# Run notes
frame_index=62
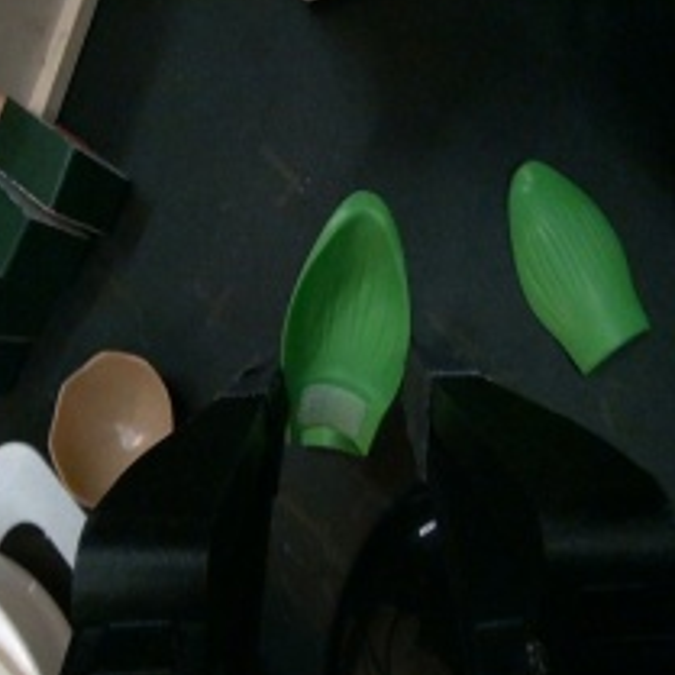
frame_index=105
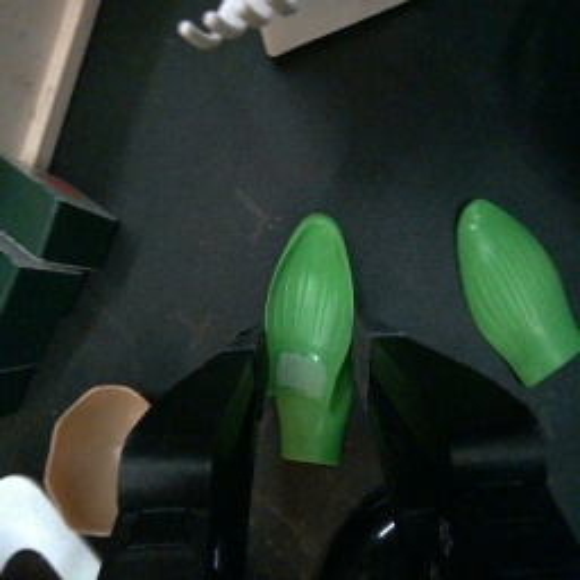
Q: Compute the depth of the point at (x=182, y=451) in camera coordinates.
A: roughly 7.1 cm
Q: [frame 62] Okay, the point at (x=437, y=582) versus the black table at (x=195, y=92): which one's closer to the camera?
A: the point at (x=437, y=582)
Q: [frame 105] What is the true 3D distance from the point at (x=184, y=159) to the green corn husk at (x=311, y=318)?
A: roughly 9.5 cm
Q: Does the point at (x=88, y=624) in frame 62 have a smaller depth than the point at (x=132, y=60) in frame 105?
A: yes
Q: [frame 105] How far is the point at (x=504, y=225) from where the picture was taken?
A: roughly 14.2 cm
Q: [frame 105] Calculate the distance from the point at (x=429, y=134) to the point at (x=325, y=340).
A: roughly 8.5 cm
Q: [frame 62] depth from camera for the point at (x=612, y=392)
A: roughly 18.0 cm
